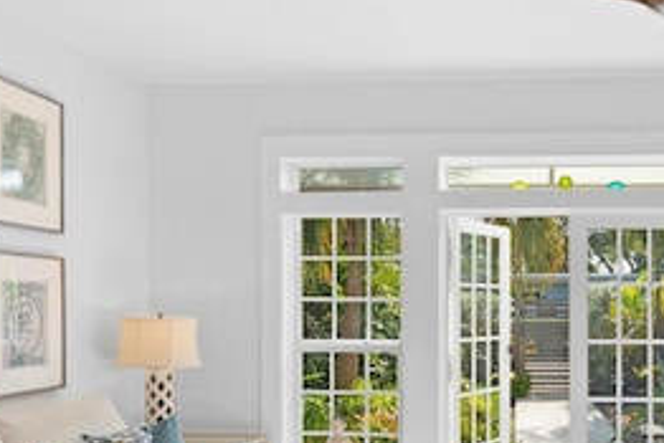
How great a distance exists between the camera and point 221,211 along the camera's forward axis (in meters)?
5.44

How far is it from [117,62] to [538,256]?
293 cm

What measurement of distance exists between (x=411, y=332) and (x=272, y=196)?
1164mm

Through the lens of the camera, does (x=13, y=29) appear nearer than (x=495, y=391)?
Yes

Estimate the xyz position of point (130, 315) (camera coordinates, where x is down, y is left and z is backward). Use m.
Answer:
(0.56, 1.12, -5.24)

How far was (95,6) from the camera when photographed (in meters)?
4.38

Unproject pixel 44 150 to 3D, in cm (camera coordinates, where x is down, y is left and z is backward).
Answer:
(-31, 133, -455)

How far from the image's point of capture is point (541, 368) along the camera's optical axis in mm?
5647

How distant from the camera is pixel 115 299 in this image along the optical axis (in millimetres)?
5123

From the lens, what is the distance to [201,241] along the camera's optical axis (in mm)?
5446

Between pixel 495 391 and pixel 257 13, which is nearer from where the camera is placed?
pixel 257 13

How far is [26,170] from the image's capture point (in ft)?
14.4

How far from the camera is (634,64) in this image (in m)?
4.66

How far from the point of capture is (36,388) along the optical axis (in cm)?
431

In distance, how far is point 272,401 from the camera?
205 inches

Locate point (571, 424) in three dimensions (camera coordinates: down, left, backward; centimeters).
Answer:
(122, -144, -493)

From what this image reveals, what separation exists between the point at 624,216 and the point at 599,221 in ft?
0.51

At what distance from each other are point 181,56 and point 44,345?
1.76m

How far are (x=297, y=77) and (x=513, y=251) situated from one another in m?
1.94

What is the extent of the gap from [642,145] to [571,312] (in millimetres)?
1072

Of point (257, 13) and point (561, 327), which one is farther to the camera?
point (561, 327)
